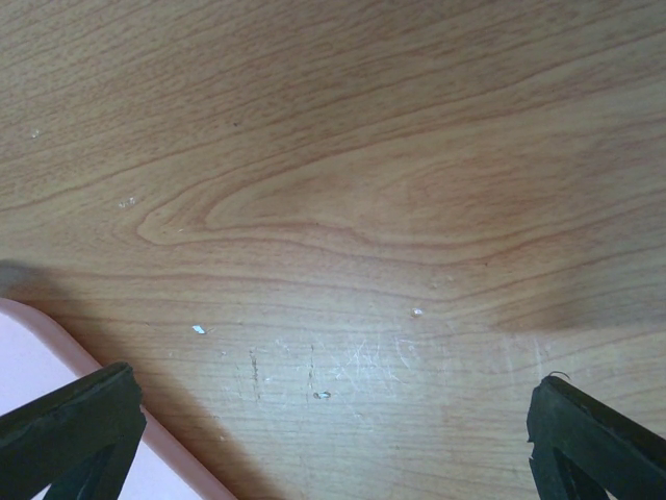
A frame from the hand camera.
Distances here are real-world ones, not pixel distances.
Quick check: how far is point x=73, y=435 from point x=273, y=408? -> Estimated: 7.7 cm.
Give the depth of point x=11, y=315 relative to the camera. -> I'd estimate 14.0 cm.
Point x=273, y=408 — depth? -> About 14.3 cm.
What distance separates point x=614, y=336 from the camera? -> That's 10.6 cm.
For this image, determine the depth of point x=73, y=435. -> I'd say 7.4 cm.
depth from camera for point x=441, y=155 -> The camera is 10.3 cm from point x=441, y=155.
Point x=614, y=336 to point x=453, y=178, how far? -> ~6.0 cm
